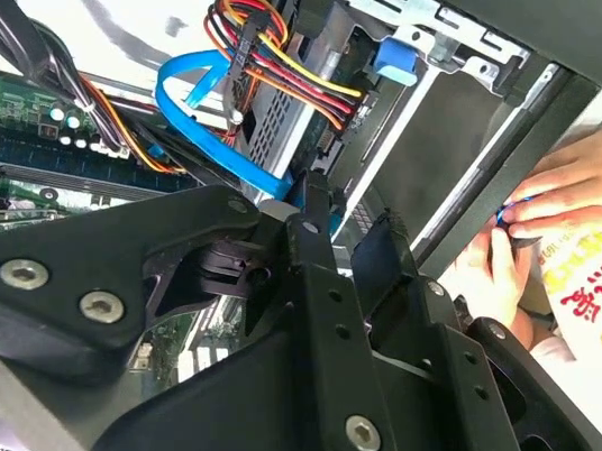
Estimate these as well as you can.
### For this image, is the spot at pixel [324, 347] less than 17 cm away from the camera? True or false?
true

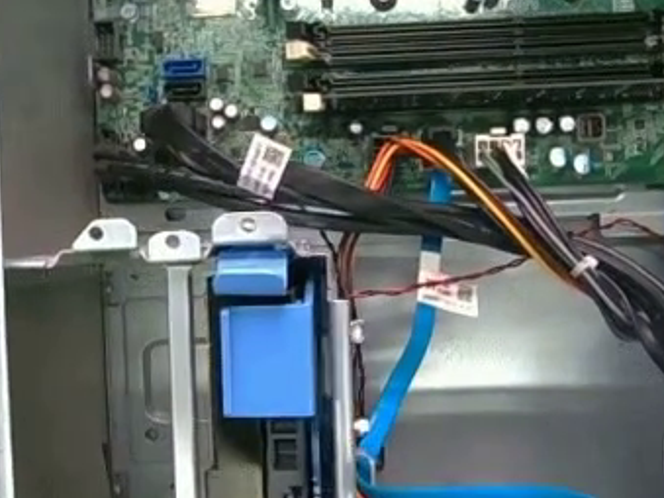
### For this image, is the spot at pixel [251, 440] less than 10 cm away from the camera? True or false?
false

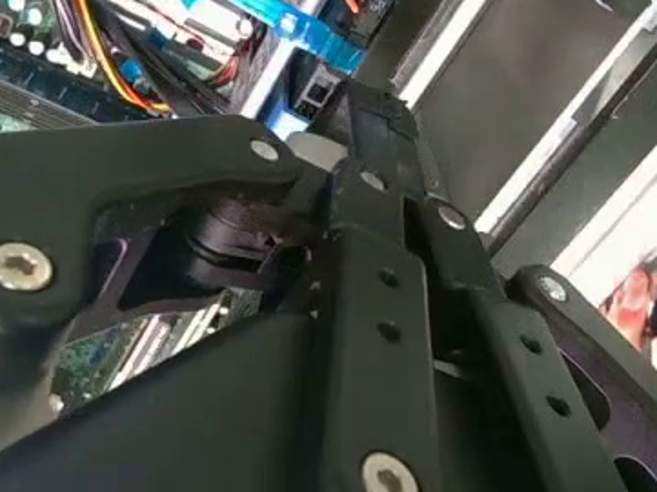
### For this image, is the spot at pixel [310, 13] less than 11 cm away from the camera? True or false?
false

